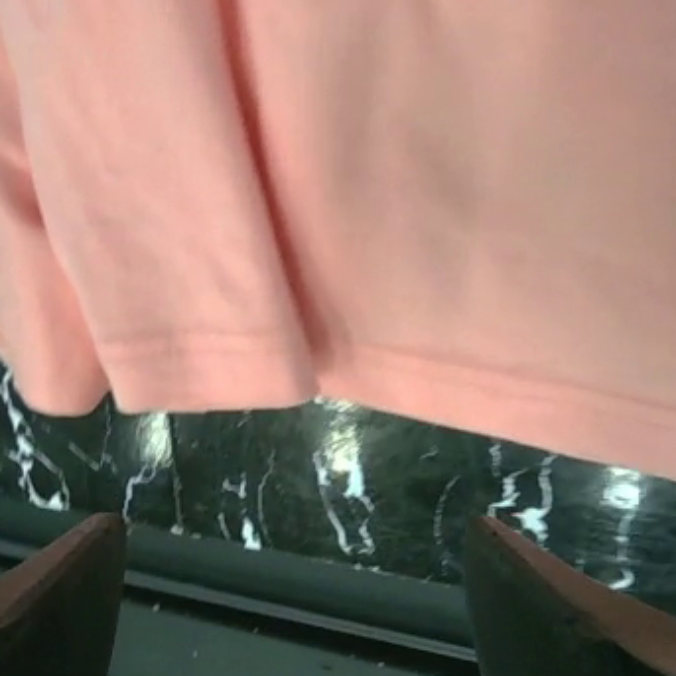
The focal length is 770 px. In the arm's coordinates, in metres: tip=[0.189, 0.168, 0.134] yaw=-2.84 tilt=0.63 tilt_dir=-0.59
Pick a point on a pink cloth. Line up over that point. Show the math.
Pink cloth: at (582, 203)
Spot straight below the gripper: (447, 363)
Error right in the picture ≈ 0.034 m
Error up in the picture ≈ 0.050 m
Picture right, in the arm's axes = (cos(yaw), sin(yaw)) = (cos(-2.84), sin(-2.84)) = (-0.955, -0.297)
Picture up, in the arm's axes = (-sin(yaw), cos(yaw)) = (0.297, -0.955)
Move = error right × picture right + error up × picture up = 0.034 × (-0.955, -0.297) + 0.050 × (0.297, -0.955) = (-0.018, -0.058) m
Target = tip + move = (0.189, 0.168) + (-0.018, -0.058) = (0.171, 0.110) m
Length of the move = √((-0.018)² + (-0.058)²) = 0.061 m
Lined up to begin with (within 0.02 m)? 0.061 ≥ 0.02, so no
